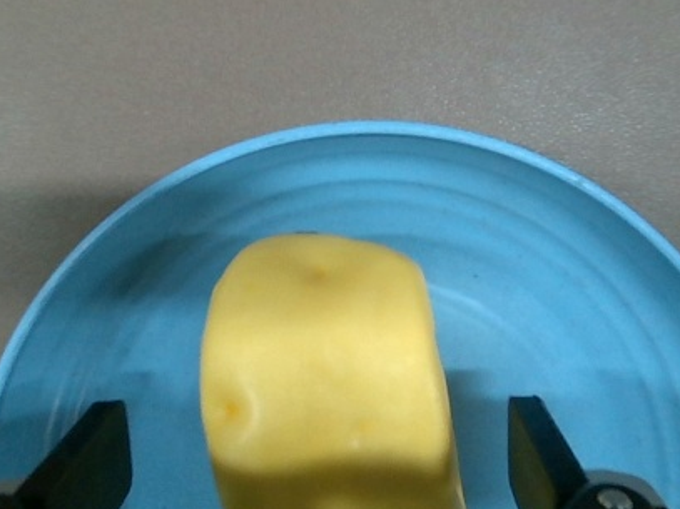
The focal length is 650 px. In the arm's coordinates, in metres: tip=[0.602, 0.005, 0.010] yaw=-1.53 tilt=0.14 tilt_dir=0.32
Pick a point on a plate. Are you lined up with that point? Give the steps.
Plate: at (565, 302)
Going straight down, the gripper lands at: (320, 422)
Error right in the picture ≈ 0.064 m
Error up in the picture ≈ 0.028 m
Picture right, in the arm's axes = (cos(yaw), sin(yaw)) = (cos(-1.53), sin(-1.53)) = (0.041, -0.999)
Picture up, in the arm's axes = (-sin(yaw), cos(yaw)) = (0.999, 0.041)
Move = error right · picture right + error up · picture up = 0.064 · (0.041, -0.999) + 0.028 · (0.999, 0.041) = (0.031, -0.063) m
New position = tip + move = (0.602, 0.005) + (0.031, -0.063) = (0.633, -0.058) m
Length of the move = √(0.031² + (-0.063)²) = 0.070 m
Lined up (within 0.02 m)? 0.070 ≥ 0.02, so no
